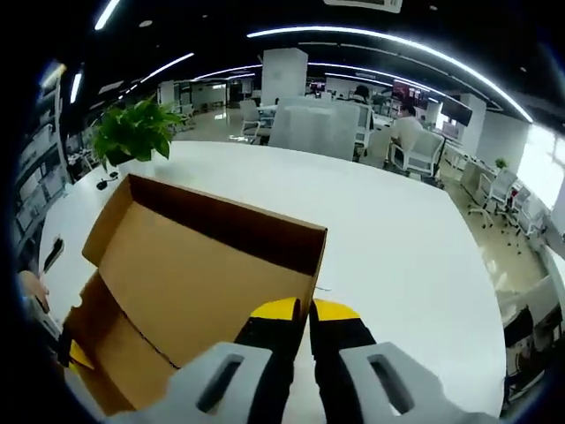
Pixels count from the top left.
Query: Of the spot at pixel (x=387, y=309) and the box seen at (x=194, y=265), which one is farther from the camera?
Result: That would be the spot at pixel (x=387, y=309).
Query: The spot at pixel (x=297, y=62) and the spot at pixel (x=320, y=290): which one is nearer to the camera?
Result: It looks like the spot at pixel (x=320, y=290) is nearer.
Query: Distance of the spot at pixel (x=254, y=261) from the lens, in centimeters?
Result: 15.1 cm, roughly.
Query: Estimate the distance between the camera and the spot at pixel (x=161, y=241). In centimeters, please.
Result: I'd say 15.9 cm.
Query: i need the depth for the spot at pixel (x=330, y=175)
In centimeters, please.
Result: 61.4 cm, roughly.
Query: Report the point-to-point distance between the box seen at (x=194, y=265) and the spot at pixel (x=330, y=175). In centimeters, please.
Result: I'd say 54.2 cm.
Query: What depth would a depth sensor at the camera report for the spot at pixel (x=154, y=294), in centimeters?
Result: Looks like 12.4 cm.
